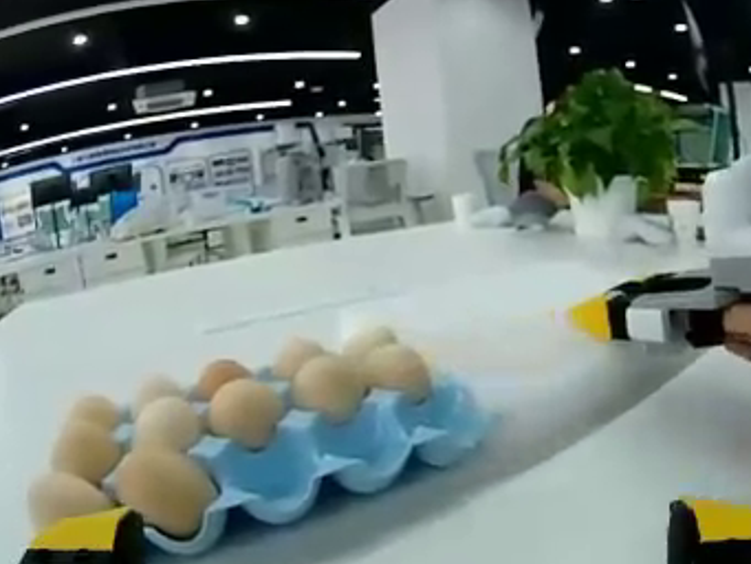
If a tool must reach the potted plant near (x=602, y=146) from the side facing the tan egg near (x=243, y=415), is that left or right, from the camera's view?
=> left
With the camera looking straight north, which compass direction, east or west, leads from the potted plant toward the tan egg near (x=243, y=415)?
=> west
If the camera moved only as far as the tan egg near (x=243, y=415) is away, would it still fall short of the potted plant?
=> yes
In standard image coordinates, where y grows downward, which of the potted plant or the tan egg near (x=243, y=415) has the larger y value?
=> the tan egg
